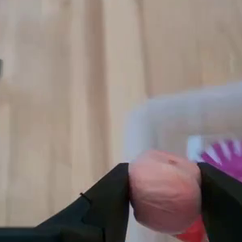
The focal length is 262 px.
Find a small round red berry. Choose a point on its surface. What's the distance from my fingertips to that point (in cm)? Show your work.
Where the fingertips would meet: at (162, 173), depth ≈ 10.9 cm
Small round red berry: at (165, 194), depth ≈ 9.0 cm
Forward = object depth − fingertip depth = 9.0 − 10.9 = -1.9 cm
Right of the fingertips ≈ -0.1 cm
Down from the fingertips ≈ 0.4 cm
Straight-line distance = √(forward² + right² + down²) = √((-1.9)² + (-0.1)² + 0.4²) = 1.9 cm
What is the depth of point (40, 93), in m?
0.307
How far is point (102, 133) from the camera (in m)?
0.259
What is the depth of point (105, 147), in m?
0.254
